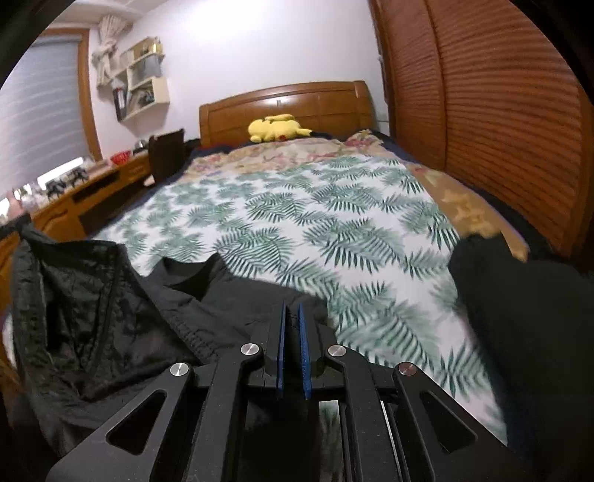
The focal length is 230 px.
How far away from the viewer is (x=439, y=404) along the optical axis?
0.138 feet

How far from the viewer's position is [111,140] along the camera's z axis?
1525 millimetres

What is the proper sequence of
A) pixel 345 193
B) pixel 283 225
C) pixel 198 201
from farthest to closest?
1. pixel 198 201
2. pixel 345 193
3. pixel 283 225

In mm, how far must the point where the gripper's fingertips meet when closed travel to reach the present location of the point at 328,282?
224

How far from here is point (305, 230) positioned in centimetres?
49.5

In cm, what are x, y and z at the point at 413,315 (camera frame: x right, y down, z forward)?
(16.1, 9.1, 25.7)

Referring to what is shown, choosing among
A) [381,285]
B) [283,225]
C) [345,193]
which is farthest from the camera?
[345,193]

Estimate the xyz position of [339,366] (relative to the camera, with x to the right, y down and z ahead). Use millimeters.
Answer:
(16, 38, 64)

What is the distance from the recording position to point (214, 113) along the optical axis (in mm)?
1696

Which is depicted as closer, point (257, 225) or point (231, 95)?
point (257, 225)

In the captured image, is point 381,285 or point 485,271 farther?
point 381,285

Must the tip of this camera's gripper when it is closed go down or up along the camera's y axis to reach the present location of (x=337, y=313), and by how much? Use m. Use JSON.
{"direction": "down", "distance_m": 0.053}

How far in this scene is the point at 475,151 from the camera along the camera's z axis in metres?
0.53

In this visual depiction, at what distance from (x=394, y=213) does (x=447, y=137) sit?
0.59 m

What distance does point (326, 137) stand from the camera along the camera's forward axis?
1501 mm

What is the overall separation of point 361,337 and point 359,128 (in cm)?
176.7

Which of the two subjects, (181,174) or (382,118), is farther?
(382,118)

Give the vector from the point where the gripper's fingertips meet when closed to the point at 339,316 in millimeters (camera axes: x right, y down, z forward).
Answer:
(63, 56, 157)

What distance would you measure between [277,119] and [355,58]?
0.91m

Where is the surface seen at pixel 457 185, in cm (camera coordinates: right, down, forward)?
(42.1, -15.2, 44.8)

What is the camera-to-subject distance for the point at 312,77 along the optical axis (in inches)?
60.20

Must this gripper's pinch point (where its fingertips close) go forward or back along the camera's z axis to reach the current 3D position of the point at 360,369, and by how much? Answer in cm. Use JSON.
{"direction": "back", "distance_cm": 6.9}

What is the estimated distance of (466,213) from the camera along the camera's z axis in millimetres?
365

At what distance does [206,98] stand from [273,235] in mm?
1913

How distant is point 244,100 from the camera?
1635mm

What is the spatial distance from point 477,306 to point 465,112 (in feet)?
2.50

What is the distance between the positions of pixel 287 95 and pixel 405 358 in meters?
1.93
